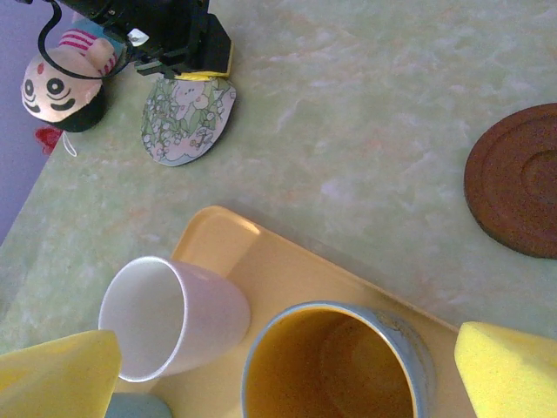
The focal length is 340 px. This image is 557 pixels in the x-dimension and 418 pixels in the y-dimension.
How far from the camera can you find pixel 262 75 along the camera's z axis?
0.385m

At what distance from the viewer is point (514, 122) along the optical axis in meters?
0.245

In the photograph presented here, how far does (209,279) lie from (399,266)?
146mm

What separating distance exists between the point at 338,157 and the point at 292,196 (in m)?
0.056

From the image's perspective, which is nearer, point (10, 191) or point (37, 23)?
point (37, 23)

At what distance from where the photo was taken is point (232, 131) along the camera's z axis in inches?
14.99

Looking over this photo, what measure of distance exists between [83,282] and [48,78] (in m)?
0.270

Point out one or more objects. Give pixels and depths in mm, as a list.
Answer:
- cup [335,366]: 252 mm

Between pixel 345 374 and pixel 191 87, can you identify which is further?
pixel 191 87

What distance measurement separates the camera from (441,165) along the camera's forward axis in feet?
0.884

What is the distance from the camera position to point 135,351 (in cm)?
24.3

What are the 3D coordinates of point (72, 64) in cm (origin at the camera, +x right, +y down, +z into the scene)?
(-27.7, -19.3, 44.6)

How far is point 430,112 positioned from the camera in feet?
0.938

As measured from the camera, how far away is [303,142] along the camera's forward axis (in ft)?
1.097

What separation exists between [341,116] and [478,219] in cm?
15.2

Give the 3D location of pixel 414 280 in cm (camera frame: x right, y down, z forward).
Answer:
(10.1, 5.4, 25.5)

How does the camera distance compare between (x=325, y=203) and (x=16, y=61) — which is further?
(x=16, y=61)

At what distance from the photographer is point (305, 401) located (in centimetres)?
21.3
